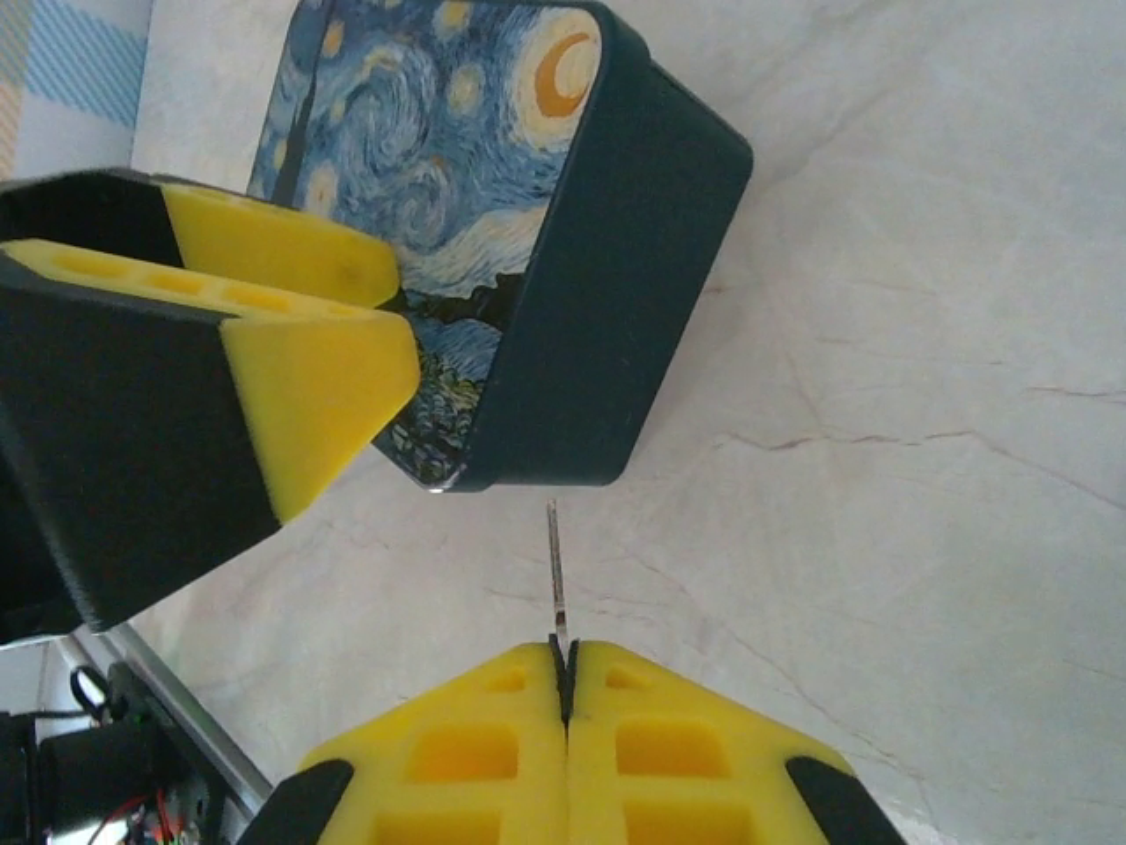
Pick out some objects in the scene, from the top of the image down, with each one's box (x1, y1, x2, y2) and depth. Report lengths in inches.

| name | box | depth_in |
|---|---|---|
| blue checkered cloth | [0, 0, 151, 180] | 25.1 |
| dark green box | [250, 0, 753, 489] | 6.4 |

